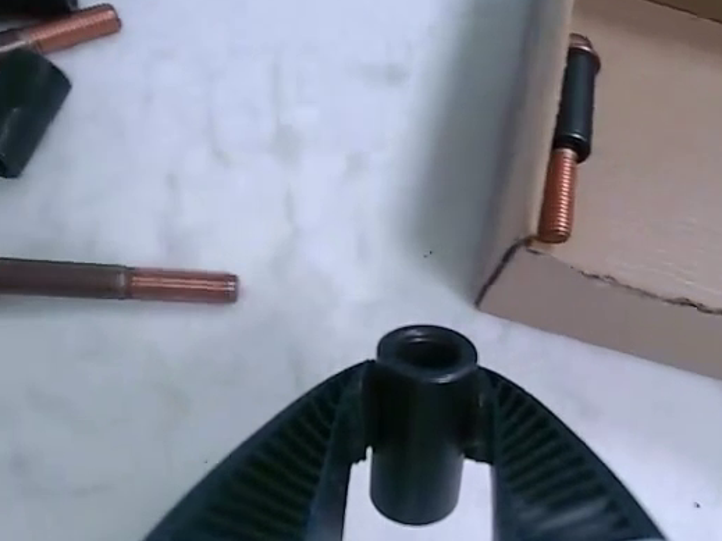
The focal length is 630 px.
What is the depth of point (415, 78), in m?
0.222
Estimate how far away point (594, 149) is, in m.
0.221
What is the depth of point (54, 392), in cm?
16.7
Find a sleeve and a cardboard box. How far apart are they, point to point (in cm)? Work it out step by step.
Sleeve: pixel (423, 426), depth ≈ 12.0 cm
Cardboard box: pixel (653, 331), depth ≈ 17.3 cm
Gap across the image ≈ 6.3 cm
Depth gap = 17.3 − 12.0 = 5.3 cm
Distance = √(gap across the image² + depth gap²) = √(6.3² + 5.3²) = 8.2 cm
